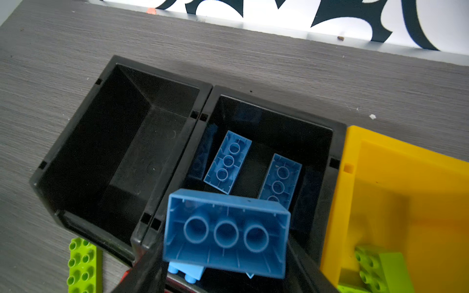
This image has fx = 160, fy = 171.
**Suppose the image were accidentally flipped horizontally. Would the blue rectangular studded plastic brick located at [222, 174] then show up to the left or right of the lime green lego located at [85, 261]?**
left

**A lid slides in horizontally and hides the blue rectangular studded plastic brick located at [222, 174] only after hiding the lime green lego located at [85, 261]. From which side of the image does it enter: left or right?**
left

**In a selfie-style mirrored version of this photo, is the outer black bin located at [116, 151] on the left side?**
no

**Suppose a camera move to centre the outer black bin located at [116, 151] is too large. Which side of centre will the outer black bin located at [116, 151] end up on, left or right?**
right

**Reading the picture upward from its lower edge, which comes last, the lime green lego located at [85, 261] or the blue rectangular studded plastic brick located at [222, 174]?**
the blue rectangular studded plastic brick

